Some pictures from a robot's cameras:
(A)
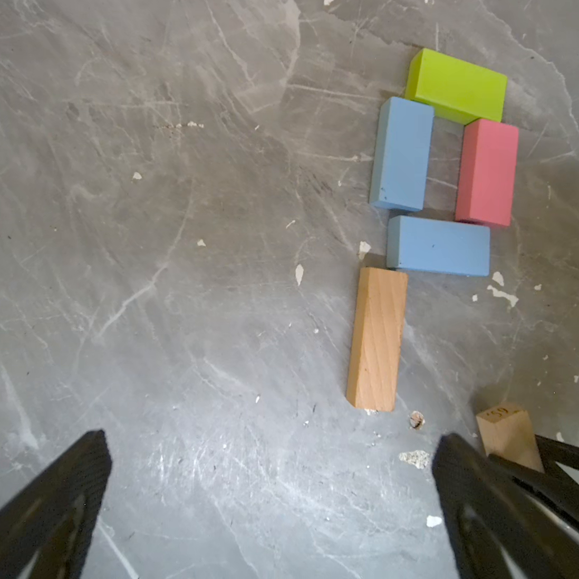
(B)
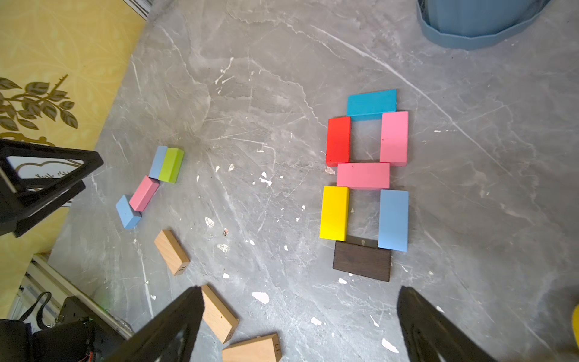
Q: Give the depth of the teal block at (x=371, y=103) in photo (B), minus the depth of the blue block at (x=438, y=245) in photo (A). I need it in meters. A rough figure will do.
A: 0.05 m
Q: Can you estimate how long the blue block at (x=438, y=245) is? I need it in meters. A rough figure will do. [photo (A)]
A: 0.06 m
